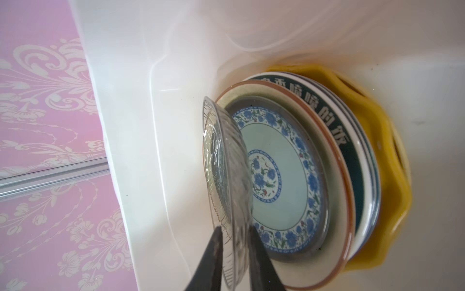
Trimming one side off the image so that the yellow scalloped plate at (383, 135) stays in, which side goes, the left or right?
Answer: left
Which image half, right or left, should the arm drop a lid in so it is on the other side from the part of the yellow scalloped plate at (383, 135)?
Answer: left
